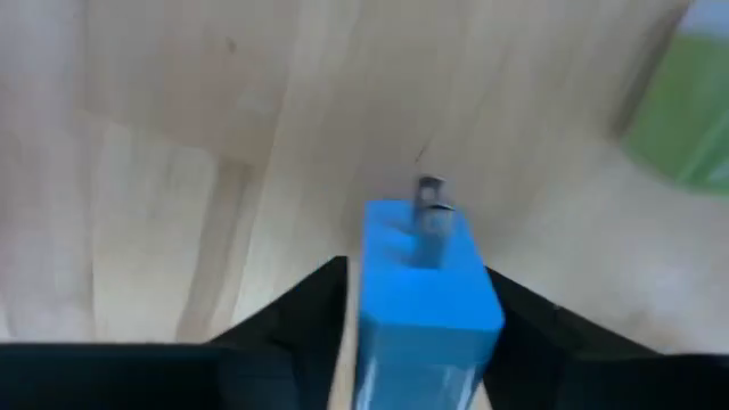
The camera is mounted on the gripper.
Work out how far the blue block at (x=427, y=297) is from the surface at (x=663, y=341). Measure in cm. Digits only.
11.9
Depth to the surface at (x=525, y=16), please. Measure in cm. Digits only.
8.2
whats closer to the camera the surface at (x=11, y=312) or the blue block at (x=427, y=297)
blue block at (x=427, y=297)
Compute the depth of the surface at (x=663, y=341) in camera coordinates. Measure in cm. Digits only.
13.3
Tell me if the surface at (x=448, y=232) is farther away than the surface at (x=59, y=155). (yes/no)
No
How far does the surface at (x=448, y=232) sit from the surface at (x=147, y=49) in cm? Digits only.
8.2
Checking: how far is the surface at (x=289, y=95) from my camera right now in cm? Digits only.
9.1
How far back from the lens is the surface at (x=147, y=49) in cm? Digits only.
8.6
